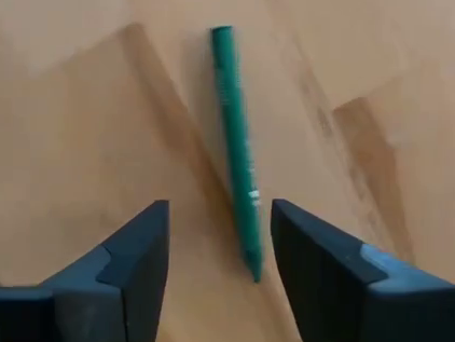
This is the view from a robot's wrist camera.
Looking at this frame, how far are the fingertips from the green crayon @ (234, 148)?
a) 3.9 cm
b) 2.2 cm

b

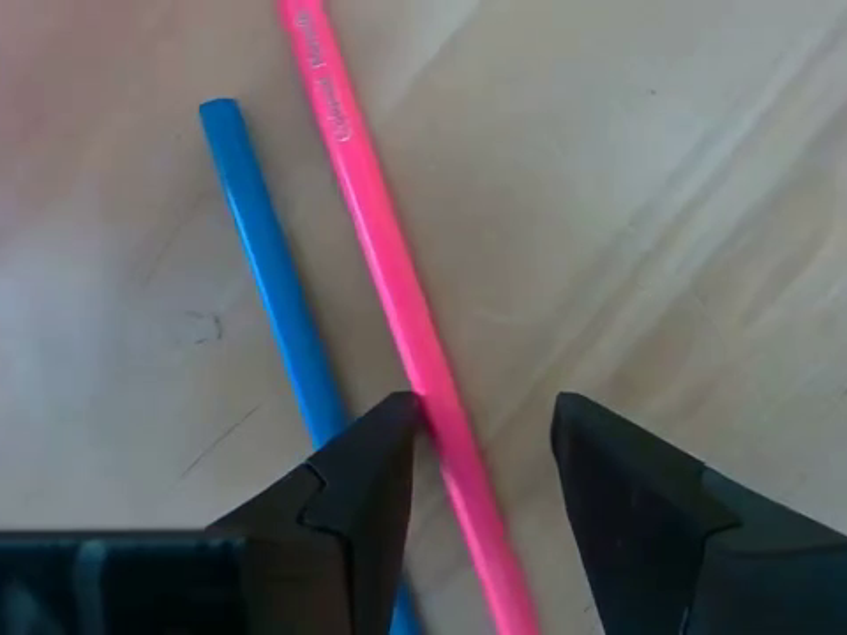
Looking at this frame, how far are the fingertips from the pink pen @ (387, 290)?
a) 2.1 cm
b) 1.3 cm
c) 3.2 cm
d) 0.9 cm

c

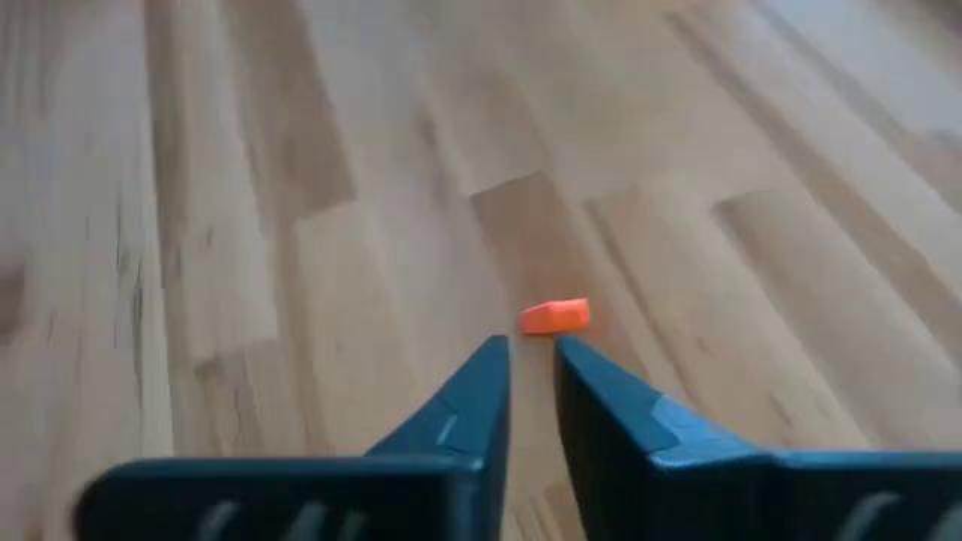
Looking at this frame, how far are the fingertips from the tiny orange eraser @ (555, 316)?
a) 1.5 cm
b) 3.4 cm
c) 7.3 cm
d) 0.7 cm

c

